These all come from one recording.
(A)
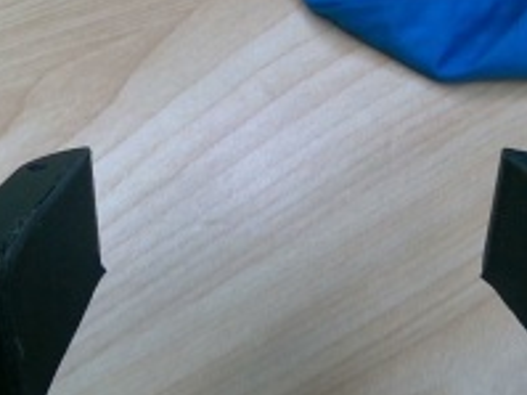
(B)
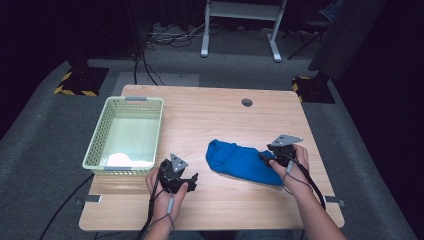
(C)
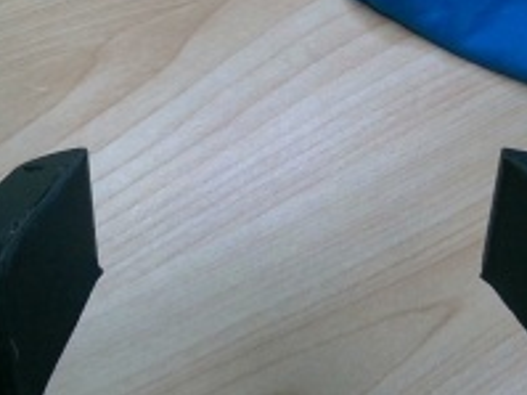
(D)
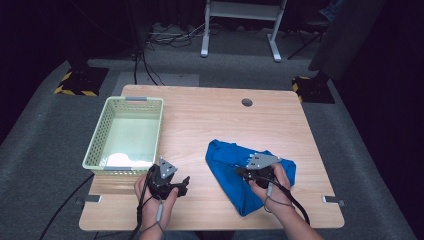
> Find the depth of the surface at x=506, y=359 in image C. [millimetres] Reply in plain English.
Roughly 150 mm.
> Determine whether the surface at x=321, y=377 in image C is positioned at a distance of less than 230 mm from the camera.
Yes.
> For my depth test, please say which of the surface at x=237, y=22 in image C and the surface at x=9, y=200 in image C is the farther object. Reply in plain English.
I'd go with the surface at x=237, y=22 in image C.
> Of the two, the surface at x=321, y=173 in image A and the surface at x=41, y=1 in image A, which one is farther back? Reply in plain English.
The surface at x=41, y=1 in image A is further.
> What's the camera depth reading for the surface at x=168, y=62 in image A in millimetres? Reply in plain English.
Maybe 177 mm.
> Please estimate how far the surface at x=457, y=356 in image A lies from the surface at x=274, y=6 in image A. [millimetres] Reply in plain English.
It's about 120 mm.
